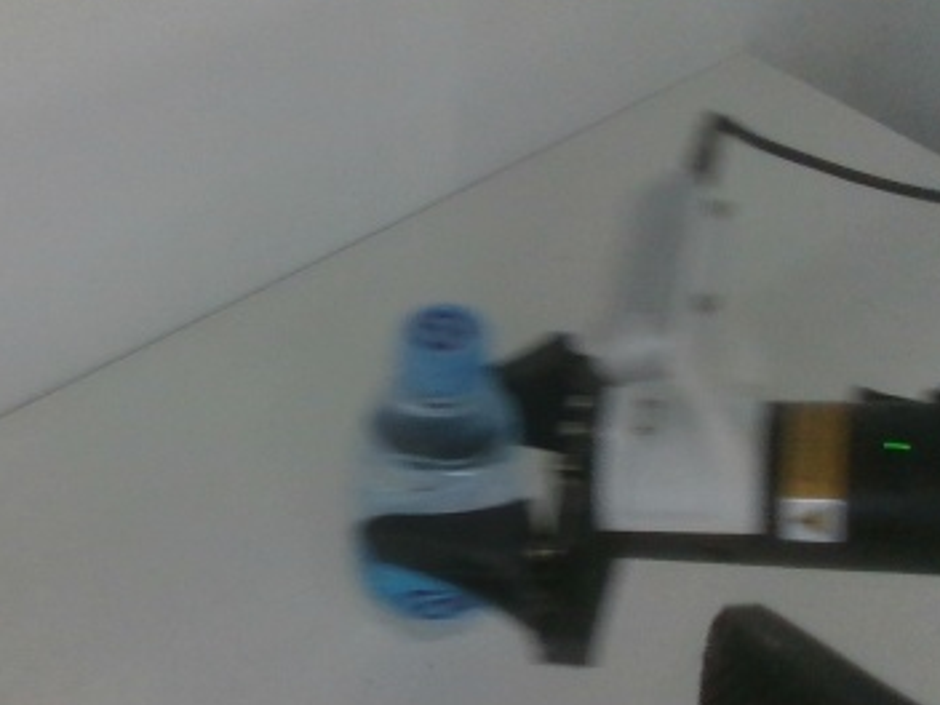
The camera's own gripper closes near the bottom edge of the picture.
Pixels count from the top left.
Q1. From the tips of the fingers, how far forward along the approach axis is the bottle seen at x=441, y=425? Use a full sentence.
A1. Measured along the approach axis, the fingertips are short of the bottle seen at x=441, y=425 by 29.2 cm.

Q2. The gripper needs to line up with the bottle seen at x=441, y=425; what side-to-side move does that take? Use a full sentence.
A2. The left-right offset of the bottle seen at x=441, y=425 with respect to the end effector is 5.0 cm to the right.

